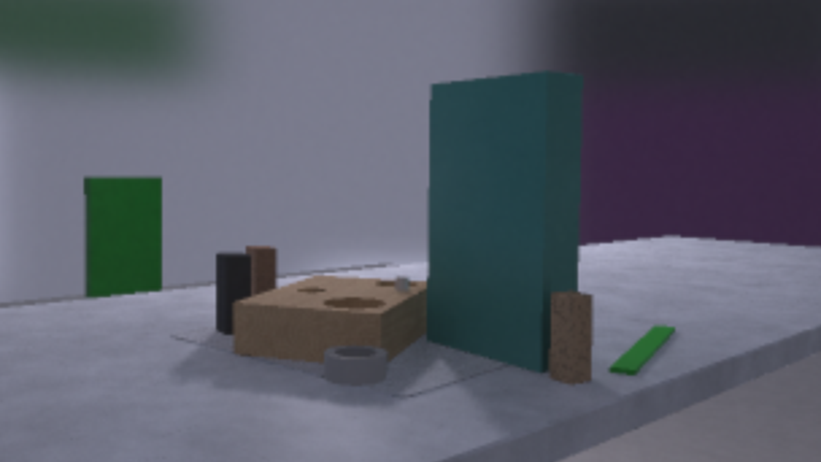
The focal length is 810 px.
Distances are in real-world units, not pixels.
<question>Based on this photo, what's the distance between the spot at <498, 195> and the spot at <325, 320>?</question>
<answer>172 mm</answer>
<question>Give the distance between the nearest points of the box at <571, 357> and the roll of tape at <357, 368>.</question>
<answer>125 mm</answer>
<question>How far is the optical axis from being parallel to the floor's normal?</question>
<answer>85°</answer>
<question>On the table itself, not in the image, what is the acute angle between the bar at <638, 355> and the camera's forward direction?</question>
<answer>26°</answer>
